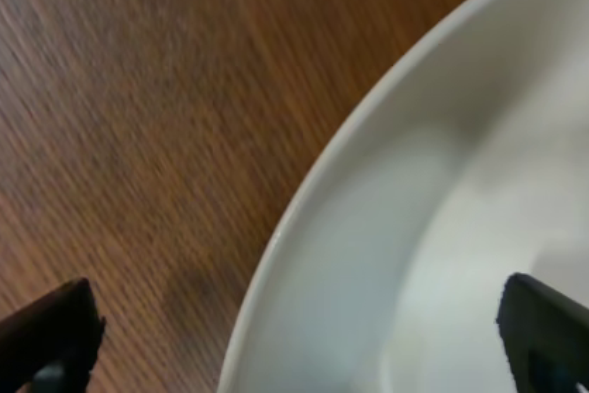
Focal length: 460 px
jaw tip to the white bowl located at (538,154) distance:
8 centimetres.
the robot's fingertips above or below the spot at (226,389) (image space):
Above.
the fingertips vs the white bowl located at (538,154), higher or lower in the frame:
Lower.
